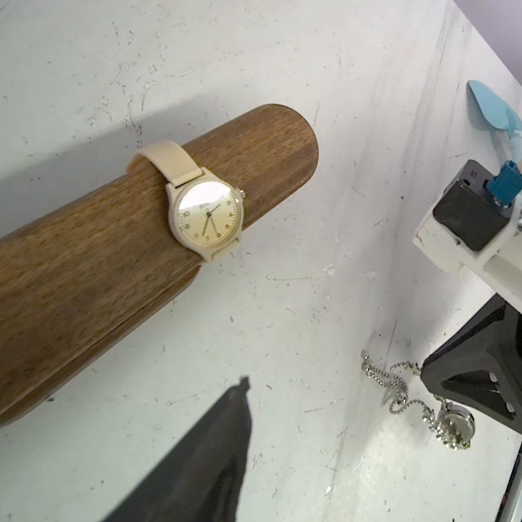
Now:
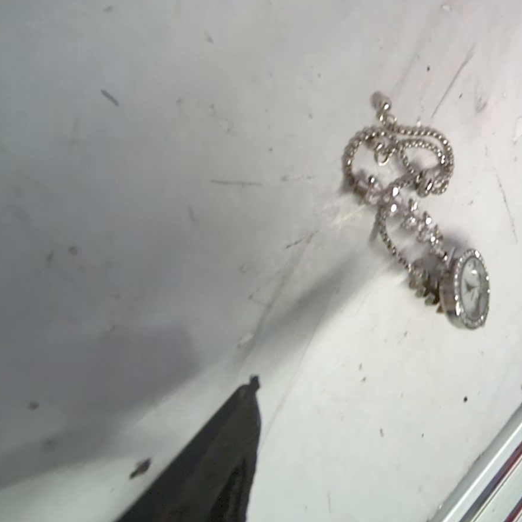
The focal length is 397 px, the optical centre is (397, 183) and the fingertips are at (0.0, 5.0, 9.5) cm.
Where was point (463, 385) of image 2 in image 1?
[449, 509]
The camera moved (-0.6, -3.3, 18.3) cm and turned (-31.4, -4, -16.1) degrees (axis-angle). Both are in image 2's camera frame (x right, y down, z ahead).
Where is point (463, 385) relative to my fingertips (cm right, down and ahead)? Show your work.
In image 1: (449, 509)
Lens distortion: small, but non-square pixels can throw off triangulation
Depth by eye ~ 16.3 cm
Right of the camera ~ 2.7 cm
Down from the camera ~ 7.8 cm
From the fingertips = (right, down, depth) - fingertips = (2.7, 7.8, 16.3) - (0.0, 5.0, 9.5) = (2.7, 2.8, 6.8) cm
Is that point where the fingertips would close? no
